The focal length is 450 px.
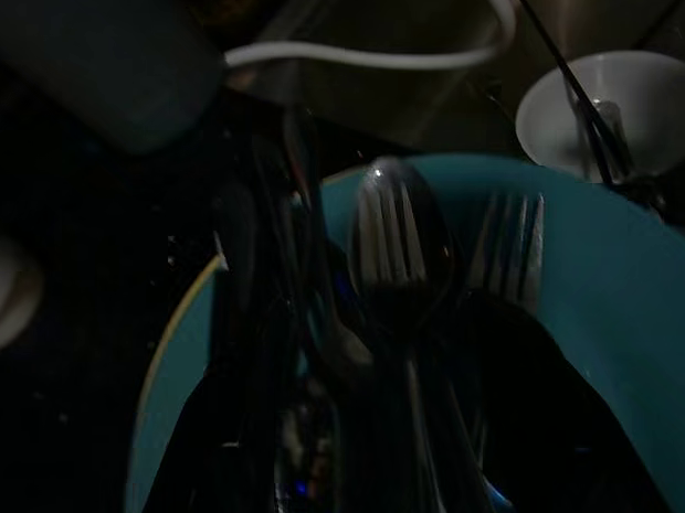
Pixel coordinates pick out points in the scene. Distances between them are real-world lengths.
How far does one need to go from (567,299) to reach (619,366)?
2.6cm

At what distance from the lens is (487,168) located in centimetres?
17.4

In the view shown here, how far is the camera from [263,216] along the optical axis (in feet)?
0.560

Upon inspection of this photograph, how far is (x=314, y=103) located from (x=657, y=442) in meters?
0.320

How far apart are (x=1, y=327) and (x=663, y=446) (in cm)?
33.5

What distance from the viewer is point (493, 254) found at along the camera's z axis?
16.1 cm

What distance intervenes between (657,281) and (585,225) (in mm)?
28

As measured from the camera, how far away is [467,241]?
0.549 feet

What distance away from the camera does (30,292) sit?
0.942ft

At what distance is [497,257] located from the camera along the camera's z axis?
0.525 feet

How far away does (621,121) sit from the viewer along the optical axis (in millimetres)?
428

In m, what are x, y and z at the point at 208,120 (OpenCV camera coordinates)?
(-0.095, -0.096, 0.316)

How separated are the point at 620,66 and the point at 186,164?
41.8cm

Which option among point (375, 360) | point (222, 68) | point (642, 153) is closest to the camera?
point (375, 360)

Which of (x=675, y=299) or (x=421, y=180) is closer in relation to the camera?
(x=675, y=299)

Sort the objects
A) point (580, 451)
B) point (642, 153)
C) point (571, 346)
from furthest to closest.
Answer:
point (642, 153) > point (571, 346) > point (580, 451)

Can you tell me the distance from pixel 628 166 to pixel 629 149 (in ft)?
0.069

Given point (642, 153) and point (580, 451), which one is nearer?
point (580, 451)

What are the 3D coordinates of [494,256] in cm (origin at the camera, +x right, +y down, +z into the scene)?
(5.5, 0.0, 16.1)

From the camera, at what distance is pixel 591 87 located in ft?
1.458

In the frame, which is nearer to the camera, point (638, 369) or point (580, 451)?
point (580, 451)

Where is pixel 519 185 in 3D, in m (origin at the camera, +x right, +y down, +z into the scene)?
(0.066, -0.027, 0.166)

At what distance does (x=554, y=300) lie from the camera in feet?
0.500
